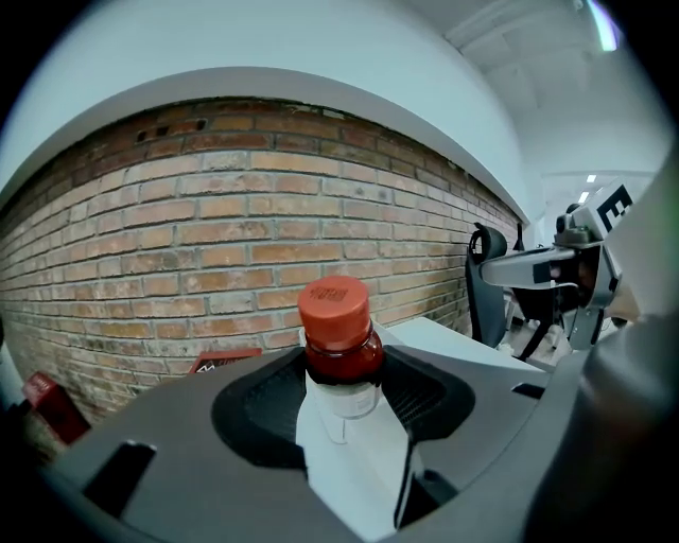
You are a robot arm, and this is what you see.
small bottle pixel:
x=341, y=356
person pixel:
Can't see any person
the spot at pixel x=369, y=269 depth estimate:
477 millimetres
